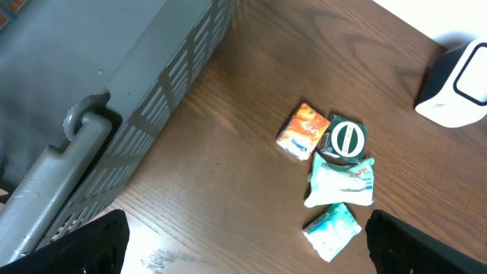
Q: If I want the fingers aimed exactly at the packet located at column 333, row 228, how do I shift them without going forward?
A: Right: 12.8 cm; down: 20.4 cm.
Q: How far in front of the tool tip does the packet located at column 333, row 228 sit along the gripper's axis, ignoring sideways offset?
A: 19.2 cm.
